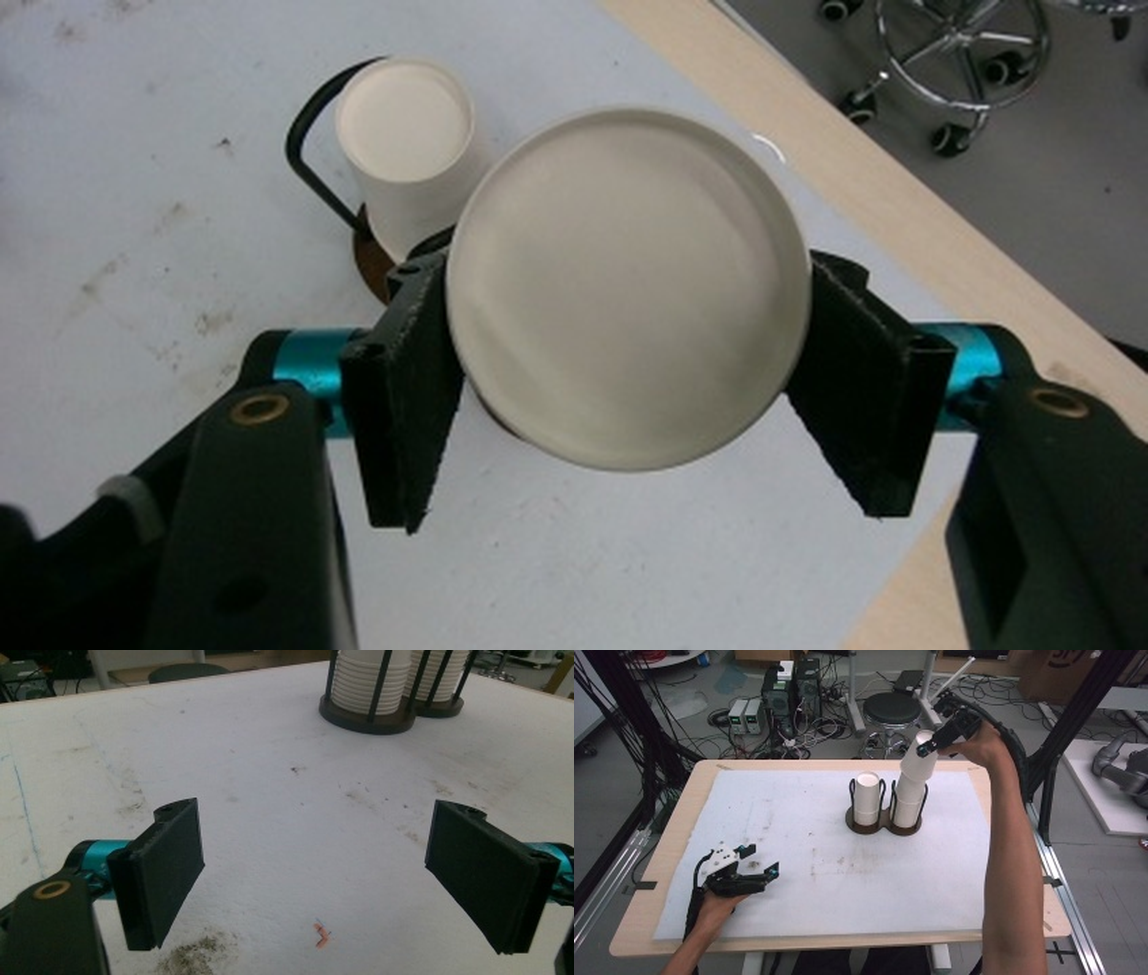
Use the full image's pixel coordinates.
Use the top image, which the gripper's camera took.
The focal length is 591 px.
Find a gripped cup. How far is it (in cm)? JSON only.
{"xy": [629, 288], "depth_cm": 9.8}
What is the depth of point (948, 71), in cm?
109.1
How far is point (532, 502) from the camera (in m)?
0.350
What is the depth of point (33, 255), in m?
0.351
